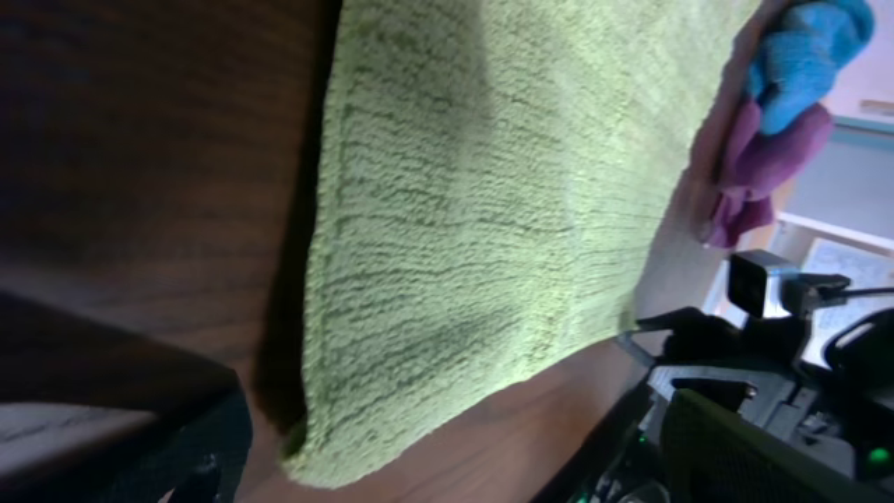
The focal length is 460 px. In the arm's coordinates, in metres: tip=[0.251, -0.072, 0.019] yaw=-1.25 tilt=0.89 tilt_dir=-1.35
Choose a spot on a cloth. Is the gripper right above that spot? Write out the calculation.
Cloth: pixel (517, 106)
Going straight down, the gripper lands at: (359, 353)
Gap right in the picture ≈ 0.071 m
Gap up in the picture ≈ 0.046 m
Picture right, in the arm's axes = (cos(yaw), sin(yaw)) = (cos(-1.25), sin(-1.25)) = (0.315, -0.949)
Picture up, in the arm's axes = (-sin(yaw), cos(yaw)) = (0.949, 0.315)
Move = gap right × picture right + gap up × picture up = 0.071 × (0.315, -0.949) + 0.046 × (0.949, 0.315) = (0.066, -0.053) m
Goal = tip + move = (0.251, -0.072) + (0.066, -0.053) = (0.317, -0.125) m
Length of the move = √(0.066² + (-0.053)²) = 0.085 m
Lined up (within 0.02 m)? 0.085 ≥ 0.02, so no
